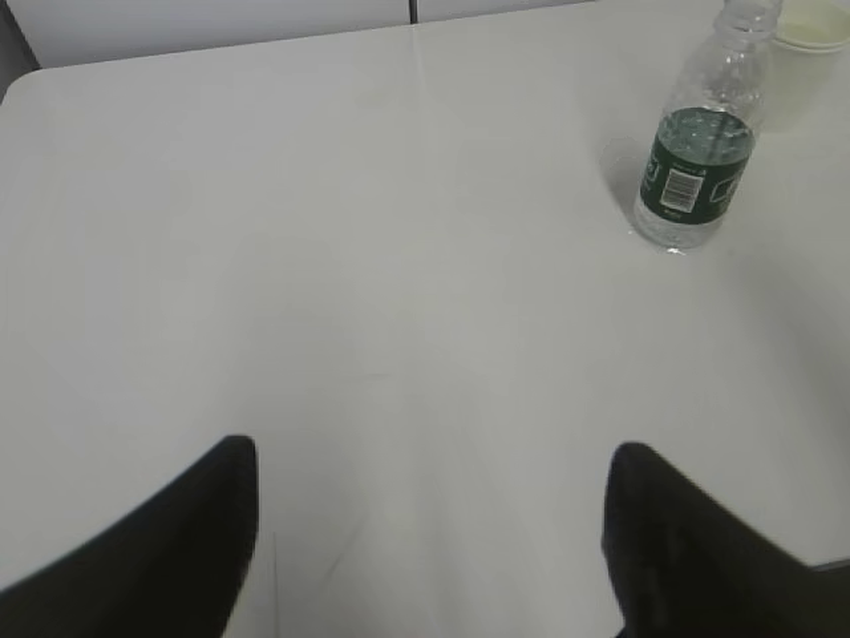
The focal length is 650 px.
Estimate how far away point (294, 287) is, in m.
0.462
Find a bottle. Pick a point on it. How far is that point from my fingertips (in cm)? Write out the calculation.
Where the fingertips would meet: at (437, 469), depth: about 12.0 cm
Bottle: at (700, 140), depth: about 41.1 cm
Ahead = object depth - fingertip depth = 41.1 - 12.0 = 29.1 cm
Right of the fingertips: about 17.0 cm
Down from the fingertips: about -13.0 cm
Total distance = sqrt(ahead^2 + right^2 + down^2) = sqrt(29.1^2 + 17.0^2 + (-13.0)^2) = 36.1 cm
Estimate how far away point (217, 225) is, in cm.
50.6
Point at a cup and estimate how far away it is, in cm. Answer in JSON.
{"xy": [810, 55], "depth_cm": 51.7}
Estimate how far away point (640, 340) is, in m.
0.425
